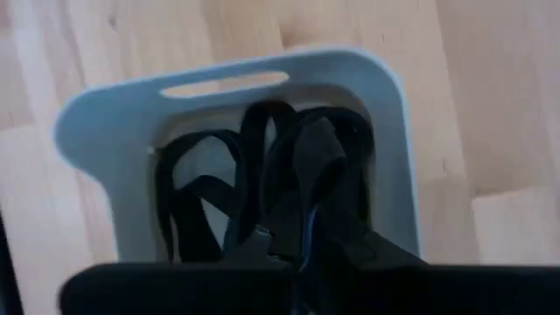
Operator: dist point (226,81) to point (95,55), in centimetres? A rough figure will do.
Robot: approx 10 cm
Operator: Estimate the distance between the camera and point (120,172). [centimetres] A rough figure will do.
Robot: It's roughly 15 cm from the lens.
Operator: For this image, determine the depth of point (340,66). [centimetres] A rough figure will do.
Robot: It's roughly 12 cm from the lens.
